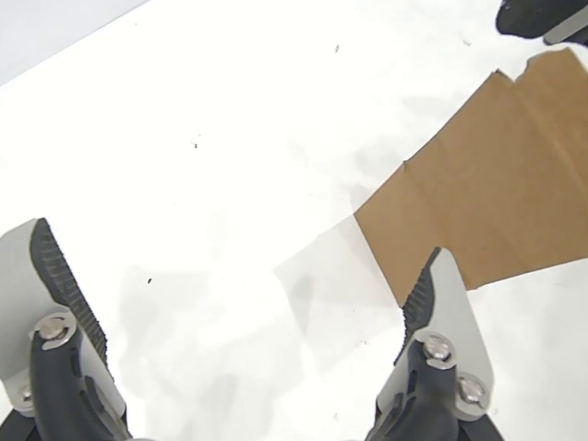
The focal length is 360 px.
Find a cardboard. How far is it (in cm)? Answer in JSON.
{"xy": [538, 176], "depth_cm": 14.3}
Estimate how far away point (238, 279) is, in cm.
25.4
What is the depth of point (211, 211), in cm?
26.8
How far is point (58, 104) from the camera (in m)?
0.28
